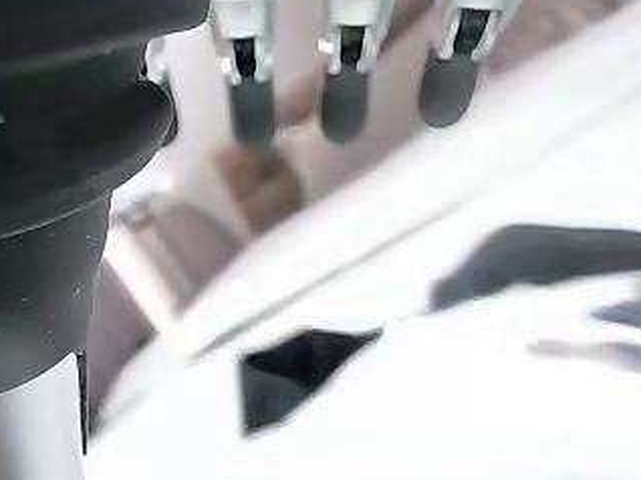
Question: closer to camera: pixel (265,65) or pixel (49,134)?
Answer: pixel (49,134)

Question: What's the camera's distance to pixel (47,202)?
Answer: approx. 6.2 centimeters

Question: What distance is there between pixel (265,65) and pixel (47,202)?
Answer: approx. 11.3 centimeters

Question: Give me the depth of pixel (55,107).
Answer: approx. 6.2 centimeters

Question: Looking at this photo, is pixel (132,79) or pixel (232,75) farther from where the picture was taken?
Answer: pixel (232,75)

